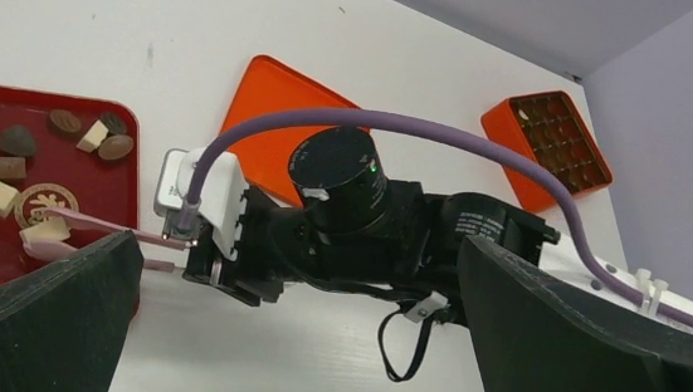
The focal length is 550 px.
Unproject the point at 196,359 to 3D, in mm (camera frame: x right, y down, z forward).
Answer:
(-147, 160, 527)

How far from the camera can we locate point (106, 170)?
21.46 inches

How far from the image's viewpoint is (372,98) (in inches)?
31.22

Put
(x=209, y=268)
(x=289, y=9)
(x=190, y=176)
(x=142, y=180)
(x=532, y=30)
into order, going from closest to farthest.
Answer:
1. (x=190, y=176)
2. (x=209, y=268)
3. (x=142, y=180)
4. (x=289, y=9)
5. (x=532, y=30)

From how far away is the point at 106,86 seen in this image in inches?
22.96

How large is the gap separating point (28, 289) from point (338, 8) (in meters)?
0.80

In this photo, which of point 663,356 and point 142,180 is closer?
point 663,356

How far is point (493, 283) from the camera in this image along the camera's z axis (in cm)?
12.2

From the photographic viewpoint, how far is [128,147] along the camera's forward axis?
1.797ft

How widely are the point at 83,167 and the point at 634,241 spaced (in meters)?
0.92

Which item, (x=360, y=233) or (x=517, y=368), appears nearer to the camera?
(x=517, y=368)

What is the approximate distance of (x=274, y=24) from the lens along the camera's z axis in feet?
2.46

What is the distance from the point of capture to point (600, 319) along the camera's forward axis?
89 mm

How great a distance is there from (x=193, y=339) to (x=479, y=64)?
69.4cm

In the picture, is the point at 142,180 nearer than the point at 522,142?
Yes

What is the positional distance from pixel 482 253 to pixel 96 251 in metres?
0.09

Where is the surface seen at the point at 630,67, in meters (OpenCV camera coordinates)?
(0.551, -0.251, 1.078)

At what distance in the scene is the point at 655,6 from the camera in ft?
3.22

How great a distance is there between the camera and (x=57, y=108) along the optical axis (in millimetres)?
541

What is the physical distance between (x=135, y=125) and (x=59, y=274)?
0.50 metres

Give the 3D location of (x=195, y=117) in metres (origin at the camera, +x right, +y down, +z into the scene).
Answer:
(-0.177, -0.092, 0.626)

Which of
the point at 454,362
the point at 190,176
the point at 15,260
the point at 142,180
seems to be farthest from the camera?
the point at 454,362

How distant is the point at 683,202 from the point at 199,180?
2.955ft
